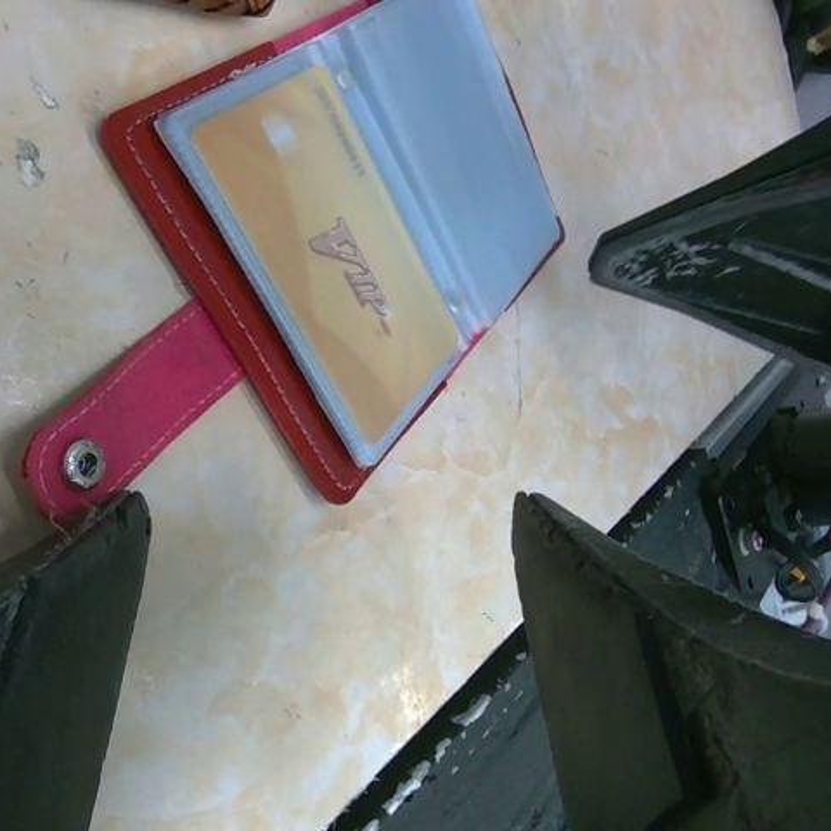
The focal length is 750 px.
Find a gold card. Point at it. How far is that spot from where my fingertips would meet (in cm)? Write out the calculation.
Where the fingertips would meet: pixel (327, 513), depth: about 14.9 cm
Gold card: pixel (281, 148), depth: about 18.0 cm
Forward = object depth - fingertip depth = 18.0 - 14.9 = 3.1 cm
Right of the fingertips: about -1.1 cm
Down from the fingertips: about -8.4 cm
Straight-line distance = sqrt(forward^2 + right^2 + down^2) = sqrt(3.1^2 + (-1.1)^2 + (-8.4)^2) = 9.0 cm
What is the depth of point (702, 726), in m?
0.075
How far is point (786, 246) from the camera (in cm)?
19.7
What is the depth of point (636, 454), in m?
0.314
